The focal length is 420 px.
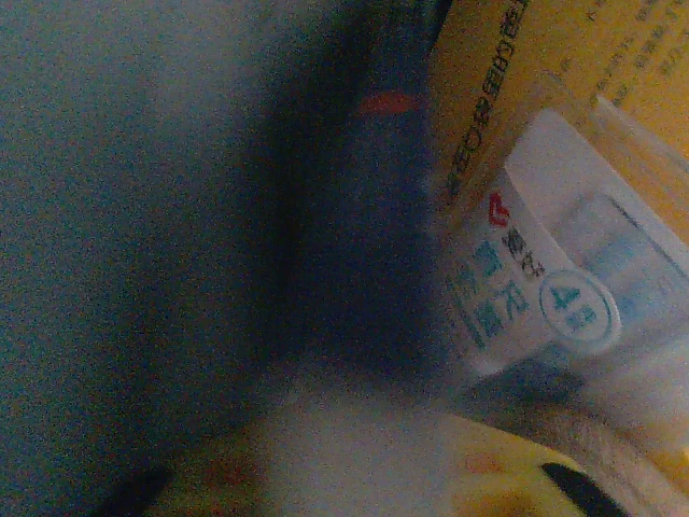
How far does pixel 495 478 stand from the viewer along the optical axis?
0.198 feet

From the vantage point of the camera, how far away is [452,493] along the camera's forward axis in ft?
0.190

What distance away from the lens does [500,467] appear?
0.212ft

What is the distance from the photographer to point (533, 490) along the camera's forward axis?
57 millimetres

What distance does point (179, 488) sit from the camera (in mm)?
58

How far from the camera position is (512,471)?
6.2 centimetres

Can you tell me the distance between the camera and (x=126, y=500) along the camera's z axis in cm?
5.5
